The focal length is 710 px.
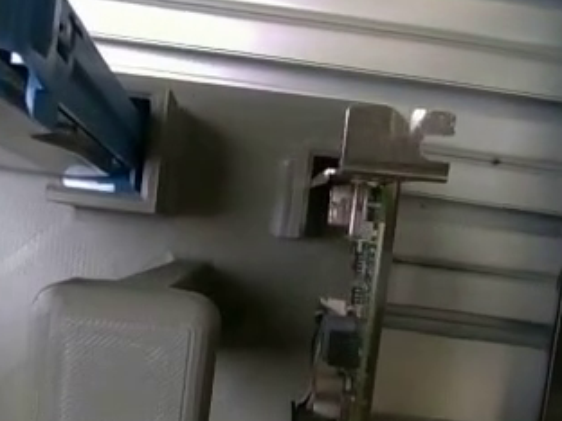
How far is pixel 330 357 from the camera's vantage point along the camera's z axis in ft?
0.583

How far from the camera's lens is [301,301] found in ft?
0.811

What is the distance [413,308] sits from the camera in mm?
256

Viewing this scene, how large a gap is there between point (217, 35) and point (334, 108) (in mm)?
50

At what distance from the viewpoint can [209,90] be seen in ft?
0.820

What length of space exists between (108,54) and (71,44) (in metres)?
0.137

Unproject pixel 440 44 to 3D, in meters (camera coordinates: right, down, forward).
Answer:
(0.056, -0.058, 0.261)

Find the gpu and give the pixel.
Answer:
[353, 283]

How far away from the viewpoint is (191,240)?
24.6 centimetres

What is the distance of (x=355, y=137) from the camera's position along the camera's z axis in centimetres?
12.7

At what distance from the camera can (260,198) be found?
0.813 ft

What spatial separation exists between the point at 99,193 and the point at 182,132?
4.5cm

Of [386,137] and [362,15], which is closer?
[386,137]

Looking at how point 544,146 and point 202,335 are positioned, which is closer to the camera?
point 202,335

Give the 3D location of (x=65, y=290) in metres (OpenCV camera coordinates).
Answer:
(-0.033, 0.012, 0.105)

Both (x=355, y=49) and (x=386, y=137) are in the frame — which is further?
(x=355, y=49)

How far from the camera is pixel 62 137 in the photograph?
160mm

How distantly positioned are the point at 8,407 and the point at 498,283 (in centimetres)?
18.0
